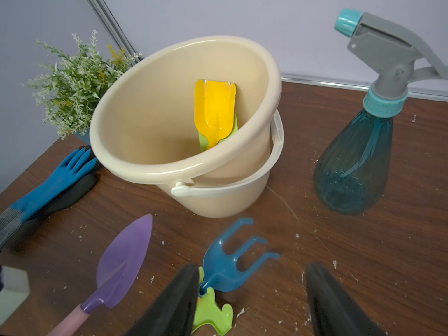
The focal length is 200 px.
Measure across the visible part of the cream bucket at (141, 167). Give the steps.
True size ≈ 23.6 cm
Edges: (120, 78), (280, 153)
Size in pixels = sqrt((280 - 120)^2 + (153 - 78)^2) = 177 px
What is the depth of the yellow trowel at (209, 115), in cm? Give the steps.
True size ≈ 7.2 cm
Edges: (193, 116), (235, 114)
Size in pixels = sqrt((235 - 193)^2 + (116 - 114)^2) = 42 px
Depth = focal length * true size / size in pixels = 200 * 7.2 / 42 = 34.3 cm
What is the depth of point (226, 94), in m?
0.311
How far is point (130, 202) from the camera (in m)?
0.384
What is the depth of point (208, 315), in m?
0.251
